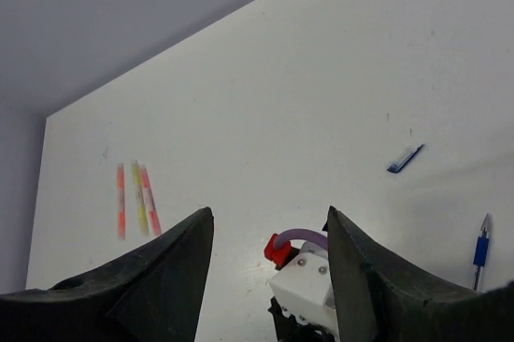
Would the gripper still be short of the blue pen located at (482, 245) after advancing 6 centimeters in the direction it points?
(A) Yes
(B) No
A
Measure the sideways offset of the blue pen located at (482, 245) from the jaws.
(A) right: 21.0 centimeters
(B) left: 21.0 centimeters
A
